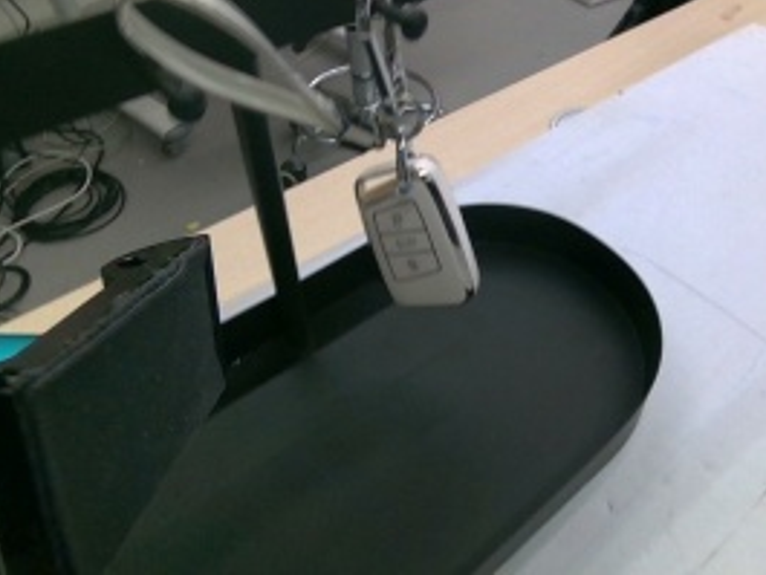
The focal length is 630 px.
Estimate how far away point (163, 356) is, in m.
0.075
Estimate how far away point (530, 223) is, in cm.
35.2
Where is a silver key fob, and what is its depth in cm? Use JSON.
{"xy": [411, 215], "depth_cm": 23.8}
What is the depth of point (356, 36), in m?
0.188
